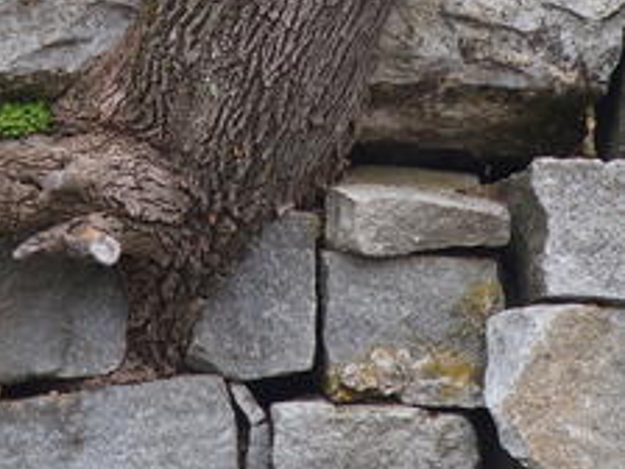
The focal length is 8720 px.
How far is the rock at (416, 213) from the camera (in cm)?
1310.0
